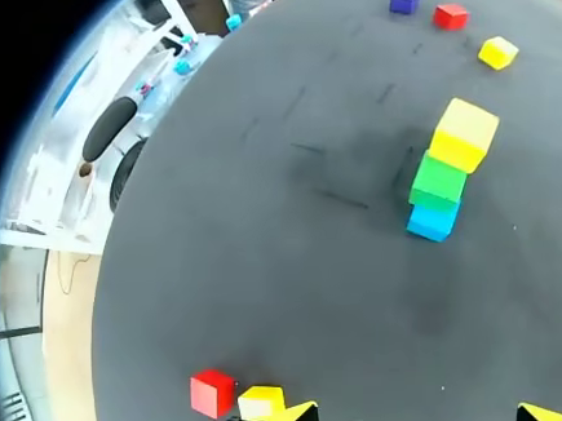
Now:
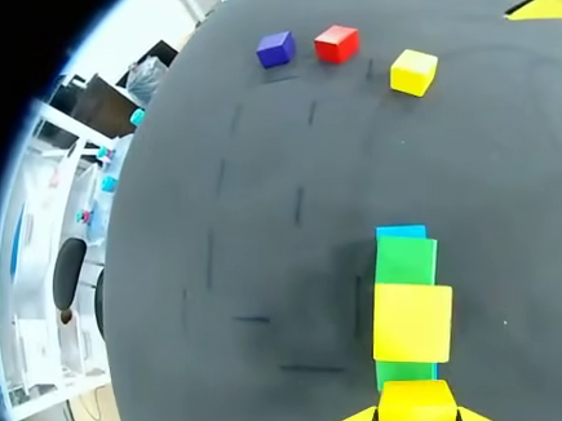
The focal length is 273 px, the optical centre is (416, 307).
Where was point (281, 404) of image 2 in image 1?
[293, 223]
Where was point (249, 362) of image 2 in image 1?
[286, 180]
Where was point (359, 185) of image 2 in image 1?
[435, 99]
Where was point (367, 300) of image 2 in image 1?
[412, 165]
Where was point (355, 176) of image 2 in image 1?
[434, 93]
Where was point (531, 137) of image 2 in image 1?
out of view
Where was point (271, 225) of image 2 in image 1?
[359, 97]
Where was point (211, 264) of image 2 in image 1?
[293, 106]
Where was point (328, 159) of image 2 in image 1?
[418, 78]
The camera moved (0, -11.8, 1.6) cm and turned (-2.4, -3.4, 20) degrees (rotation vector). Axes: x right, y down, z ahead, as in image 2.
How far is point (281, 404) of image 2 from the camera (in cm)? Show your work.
Match in image 1: (293, 223)
Lens distortion: too large to triangulate
Estimated depth ≈ 18.8 cm
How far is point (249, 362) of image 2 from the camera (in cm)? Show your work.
Match in image 1: (286, 180)
Lens distortion: too large to triangulate
Estimated depth ≈ 18.5 cm
